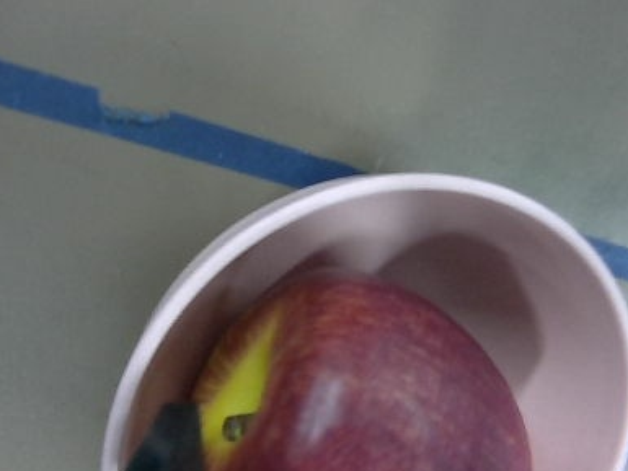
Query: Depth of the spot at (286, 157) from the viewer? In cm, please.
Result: 19.7 cm
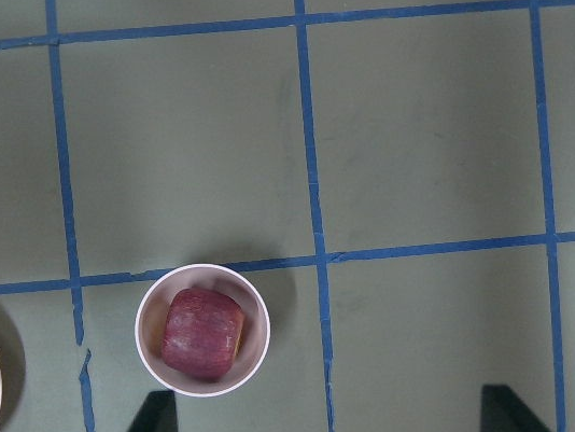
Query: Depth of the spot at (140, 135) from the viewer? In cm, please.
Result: 49.8 cm
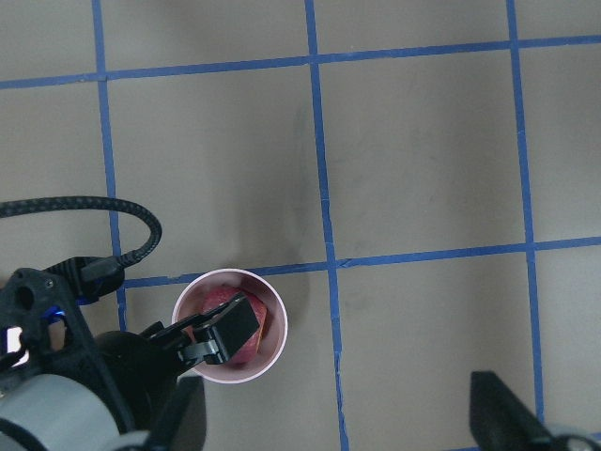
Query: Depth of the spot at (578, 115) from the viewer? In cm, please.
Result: 51.9 cm
